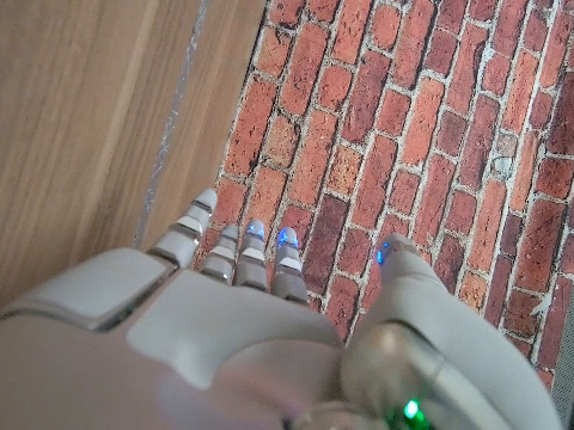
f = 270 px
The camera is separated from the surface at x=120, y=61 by 16 cm.
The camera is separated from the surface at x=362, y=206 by 55 cm.
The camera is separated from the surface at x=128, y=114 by 19 cm.
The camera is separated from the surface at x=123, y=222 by 22 cm.
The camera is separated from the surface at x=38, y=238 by 14 cm.
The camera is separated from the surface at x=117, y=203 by 20 cm.
